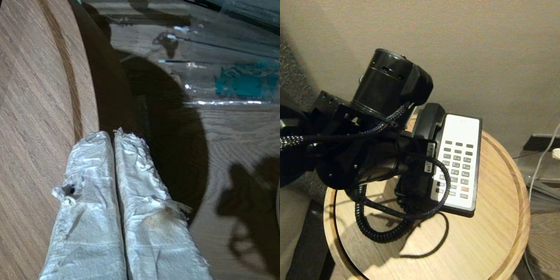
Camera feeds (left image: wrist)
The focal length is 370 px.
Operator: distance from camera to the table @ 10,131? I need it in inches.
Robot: ~8.6 in
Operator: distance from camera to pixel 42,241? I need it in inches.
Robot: ~8.4 in
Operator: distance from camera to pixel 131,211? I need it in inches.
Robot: ~3.6 in
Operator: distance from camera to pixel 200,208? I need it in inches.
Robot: ~31.5 in
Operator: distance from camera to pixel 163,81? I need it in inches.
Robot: ~31.2 in
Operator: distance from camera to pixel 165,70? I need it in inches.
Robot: ~31.1 in
